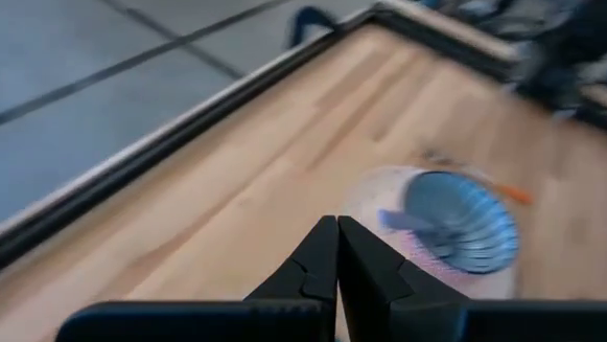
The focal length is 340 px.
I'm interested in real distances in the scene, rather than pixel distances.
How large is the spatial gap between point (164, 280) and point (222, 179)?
0.127m

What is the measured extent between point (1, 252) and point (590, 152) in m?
0.791

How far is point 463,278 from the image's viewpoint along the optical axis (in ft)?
1.018

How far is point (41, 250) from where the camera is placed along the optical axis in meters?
0.311

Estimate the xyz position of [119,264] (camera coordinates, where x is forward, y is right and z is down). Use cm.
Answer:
(31.4, -17.0, 8.6)

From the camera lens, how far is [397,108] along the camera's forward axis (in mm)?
537

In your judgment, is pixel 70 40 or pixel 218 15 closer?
pixel 70 40

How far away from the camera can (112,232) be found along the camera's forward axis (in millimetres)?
333

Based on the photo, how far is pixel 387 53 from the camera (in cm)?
64.6

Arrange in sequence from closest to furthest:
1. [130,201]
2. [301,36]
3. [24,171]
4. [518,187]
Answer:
[130,201]
[518,187]
[301,36]
[24,171]

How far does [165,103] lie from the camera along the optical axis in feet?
6.283

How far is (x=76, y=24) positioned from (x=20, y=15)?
13.24 inches

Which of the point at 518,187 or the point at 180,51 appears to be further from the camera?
the point at 180,51

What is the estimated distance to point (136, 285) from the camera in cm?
30.4

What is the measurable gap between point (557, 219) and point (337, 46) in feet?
1.471

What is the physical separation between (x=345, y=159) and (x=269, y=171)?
0.337 ft

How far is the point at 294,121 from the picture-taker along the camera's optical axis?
1.560 ft

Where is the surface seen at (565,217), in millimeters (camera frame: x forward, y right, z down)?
(441, 354, 62)

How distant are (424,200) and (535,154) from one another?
28.4cm

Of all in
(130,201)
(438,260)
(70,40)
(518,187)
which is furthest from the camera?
(70,40)

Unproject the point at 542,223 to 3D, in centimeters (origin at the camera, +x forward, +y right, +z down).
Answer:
(42.8, 31.2, 6.8)

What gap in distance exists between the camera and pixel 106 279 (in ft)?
0.997

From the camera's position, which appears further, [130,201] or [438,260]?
[130,201]
